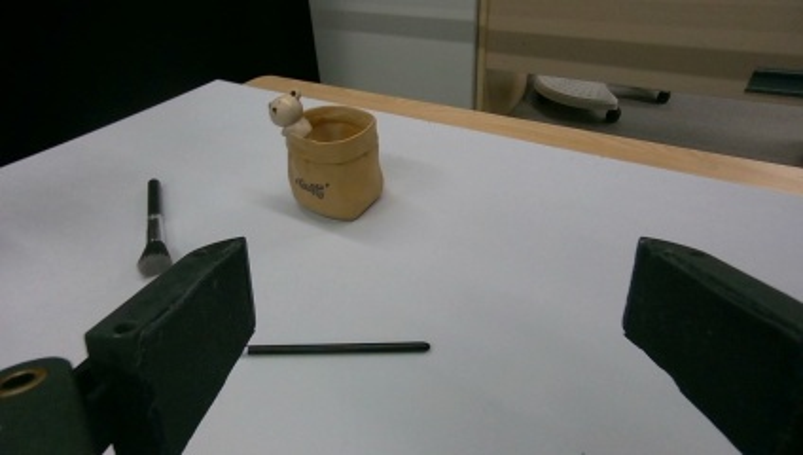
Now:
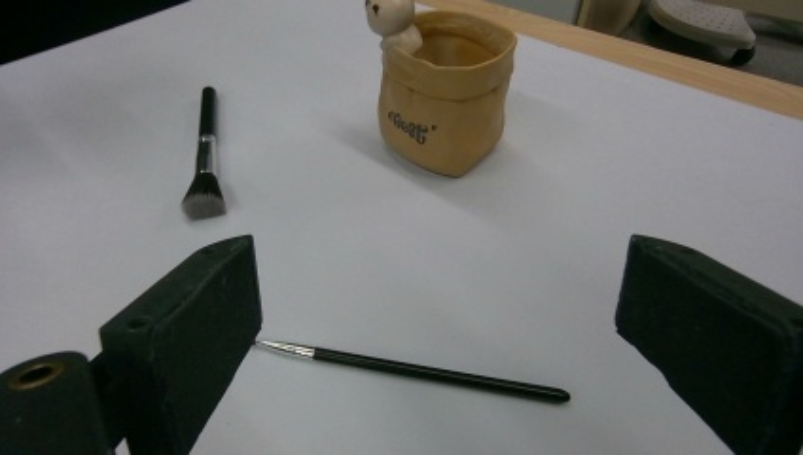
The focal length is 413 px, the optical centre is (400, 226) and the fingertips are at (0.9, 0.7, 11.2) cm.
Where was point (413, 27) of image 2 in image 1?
[304, 119]
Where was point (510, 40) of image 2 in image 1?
[370, 120]
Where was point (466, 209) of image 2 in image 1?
[360, 241]
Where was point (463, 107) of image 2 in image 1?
[344, 167]
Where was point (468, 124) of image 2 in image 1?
[351, 179]
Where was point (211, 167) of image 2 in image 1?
[159, 237]
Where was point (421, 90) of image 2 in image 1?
[313, 159]
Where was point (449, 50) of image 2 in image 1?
[336, 132]
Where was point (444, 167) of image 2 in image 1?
[341, 214]
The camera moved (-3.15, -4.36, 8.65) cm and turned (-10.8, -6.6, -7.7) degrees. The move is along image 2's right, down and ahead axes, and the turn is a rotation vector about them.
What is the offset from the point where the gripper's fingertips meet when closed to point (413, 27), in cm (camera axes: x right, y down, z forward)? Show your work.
In image 1: (304, 119)
Lens distortion: small
Without the rotation = (304, 119) rotated by (10.8, 6.6, 7.7) degrees = (369, 24)
Disparity in x = 369 − 413 = -44 px
Pixels from centre = 369 − 400 = -31 px
Depth = (focal length × move right − pixels from centre × move ahead) / disparity = (413 × (-3.15) − (-31) × 8.65) / (-44) = (-1300.95 − (-268.15)) / (-44) = -1032.8 / (-44) = 23.5 cm
Right of the camera = (x − centre x) × depth / focal length = (413 − 400) × 23.5 / 413 = 0.7 cm
Down from the camera = (y − centre y) × depth / focal length = (27 − 226) × 23.5 / 413 = -11.3 cm
From the fingertips = (right, down, depth) − fingertips = (0.7, -11.3, 23.5) − (0.9, 0.7, 11.2) = (-0.2, -12.0, 12.3) cm
Would closing now pinch that exact spot? no
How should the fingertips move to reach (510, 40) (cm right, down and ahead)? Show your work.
In image 1: (370, 120)
Lens distortion: small
Without the rotation = (370, 120) rotated by (10.8, 6.6, 7.7) degrees = (438, 32)
Disparity in x = 438 − 510 = -72 px
Pixels from centre = 438 − 400 = 38 px
Depth = (focal length × move right − pixels from centre × move ahead) / disparity = (413 × (-3.15) − 38 × 8.65) / (-72) = (-1300.95 − 328.7) / (-72) = -1629.65 / (-72) = 22.6 cm
Right of the camera = (x − centre x) × depth / focal length = (510 − 400) × 22.6 / 413 = 6.0 cm
Down from the camera = (y − centre y) × depth / focal length = (40 − 226) × 22.6 / 413 = -10.2 cm
From the fingertips = (right, down, depth) − fingertips = (6.0, -10.2, 22.6) − (0.9, 0.7, 11.2) = (5.1, -10.9, 11.4) cm
Would closing now pinch that exact spot? no
